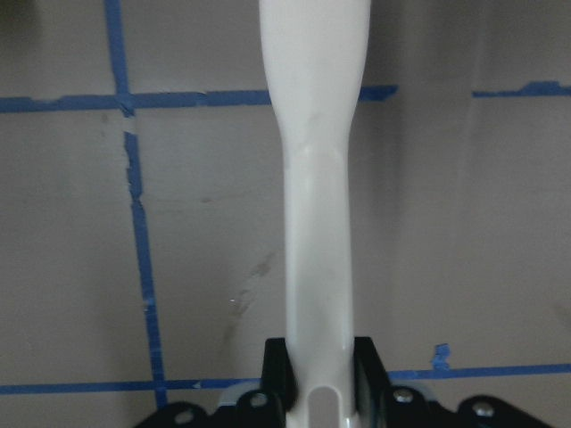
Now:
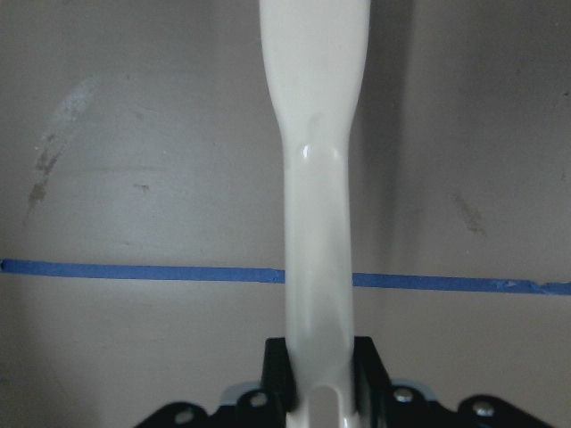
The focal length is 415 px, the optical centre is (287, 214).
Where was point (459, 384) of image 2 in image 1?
hidden
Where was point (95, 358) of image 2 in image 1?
hidden
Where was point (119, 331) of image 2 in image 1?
hidden
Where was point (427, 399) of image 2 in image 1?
on the gripper
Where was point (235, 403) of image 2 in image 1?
on the gripper
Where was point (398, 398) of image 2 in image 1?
on the gripper
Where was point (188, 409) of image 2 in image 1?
on the gripper
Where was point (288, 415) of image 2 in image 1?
moved
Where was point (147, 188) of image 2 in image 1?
hidden
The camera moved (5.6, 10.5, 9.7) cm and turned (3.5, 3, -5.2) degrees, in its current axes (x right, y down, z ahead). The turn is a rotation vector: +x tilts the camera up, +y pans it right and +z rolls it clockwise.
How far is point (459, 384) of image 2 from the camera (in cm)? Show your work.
In image 1: hidden, so can't triangulate
Estimated depth ~ 28.1 cm
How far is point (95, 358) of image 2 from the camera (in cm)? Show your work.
In image 1: hidden, so can't triangulate
Estimated depth ~ 26.4 cm
